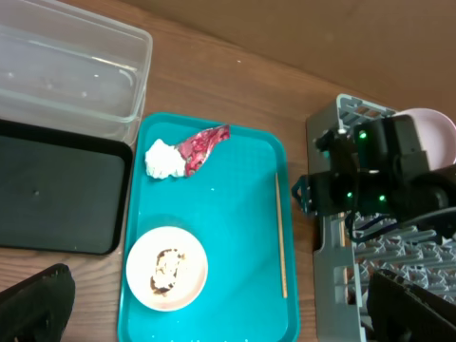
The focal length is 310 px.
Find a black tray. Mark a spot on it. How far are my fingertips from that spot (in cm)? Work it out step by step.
Where the fingertips would meet: pixel (219, 281), depth: about 9.5 cm
Black tray: pixel (24, 183), depth: about 46.8 cm
Ahead = object depth - fingertip depth = 46.8 - 9.5 = 37.3 cm
Right of the fingertips: about -30.2 cm
Down from the fingertips: about -1.6 cm
Straight-line distance = sqrt(ahead^2 + right^2 + down^2) = sqrt(37.3^2 + (-30.2)^2 + (-1.6)^2) = 48.0 cm
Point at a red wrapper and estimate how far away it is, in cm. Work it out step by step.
Location: (195, 148)
Opposite edges: (192, 135), (209, 153)
Size in the image = sqrt((209 - 192)^2 + (153 - 135)^2) = 25 px
Actual size: about 4.5 cm
Depth = focal length * actual size / size in the image = 310 * 4.5 / 25 = 55.8 cm
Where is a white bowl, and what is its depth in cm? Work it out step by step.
Location: (165, 237)
Opposite edges: (166, 227), (166, 311)
Size in the image = 311 - 227 = 84 px
Actual size: about 12.3 cm
Depth = focal length * actual size / size in the image = 310 * 12.3 / 84 = 45.4 cm
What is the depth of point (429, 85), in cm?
78.6
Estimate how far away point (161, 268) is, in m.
0.471
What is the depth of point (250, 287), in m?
0.538
